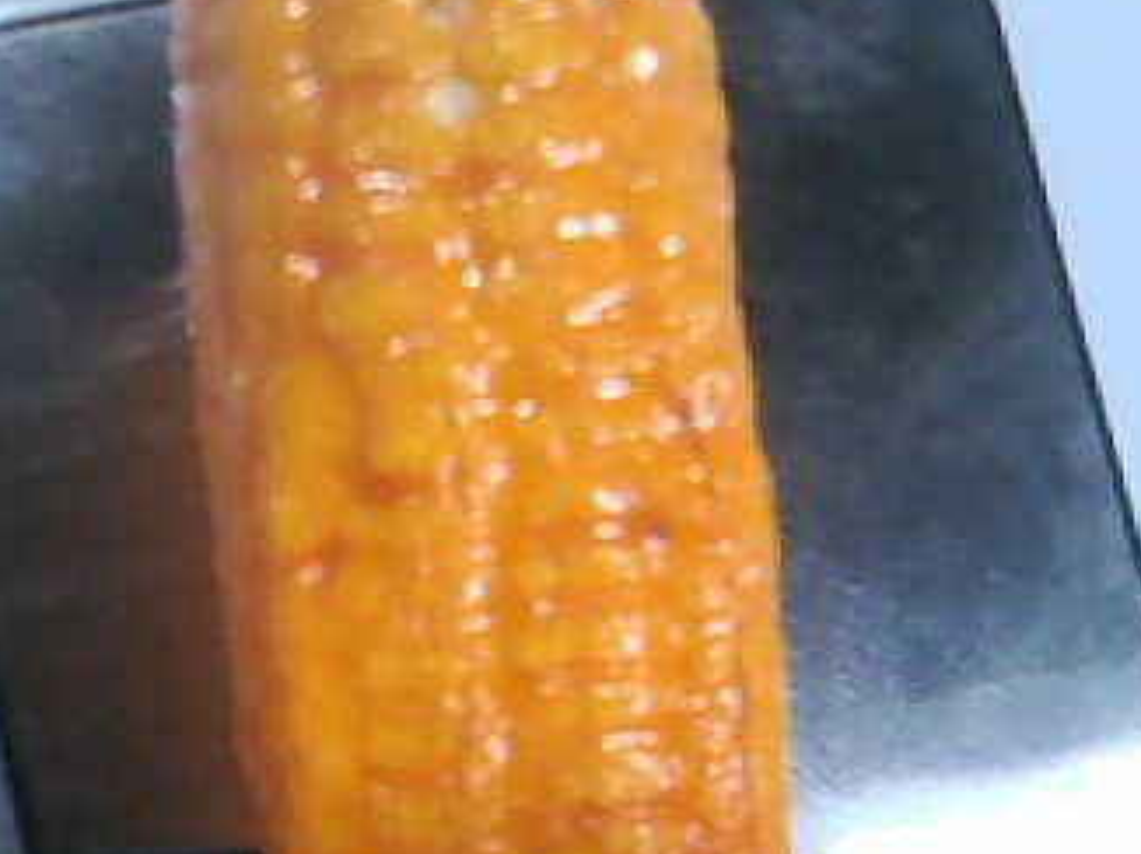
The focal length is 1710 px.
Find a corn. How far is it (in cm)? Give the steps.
Location: (495, 614)
Edges: (237, 694), (781, 645)
Size in the image = √((781 − 237)² + (694 − 645)²) = 546 px
Physical size ≈ 3.2 cm
Depth = focal length × physical size ÷ size in the image = 1710 × 3.2 ÷ 546 = 10.0 cm
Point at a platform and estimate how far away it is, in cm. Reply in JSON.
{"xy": [932, 540], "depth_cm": 20.6}
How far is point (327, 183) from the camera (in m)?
0.095
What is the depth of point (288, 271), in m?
0.096
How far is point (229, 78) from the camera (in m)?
0.098
